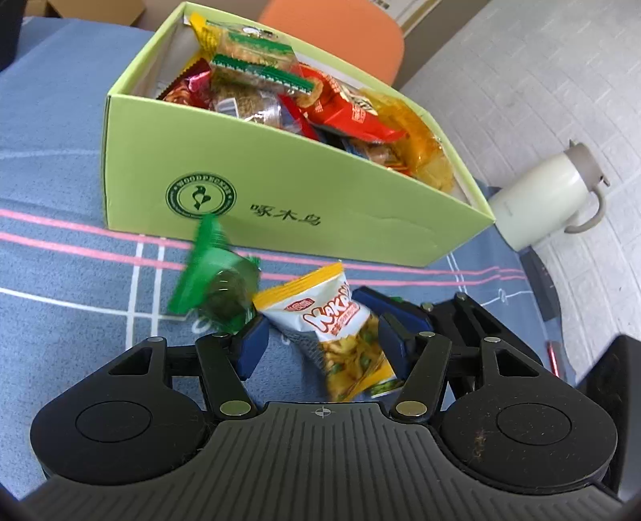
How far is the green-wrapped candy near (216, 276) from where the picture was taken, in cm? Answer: 13.4
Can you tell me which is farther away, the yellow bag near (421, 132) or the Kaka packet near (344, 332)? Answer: yellow bag
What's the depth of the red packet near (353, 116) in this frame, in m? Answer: 0.176
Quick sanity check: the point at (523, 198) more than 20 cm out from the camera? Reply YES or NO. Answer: YES
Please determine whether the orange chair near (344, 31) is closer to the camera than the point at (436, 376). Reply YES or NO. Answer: NO
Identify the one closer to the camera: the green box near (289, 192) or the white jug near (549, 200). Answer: green box
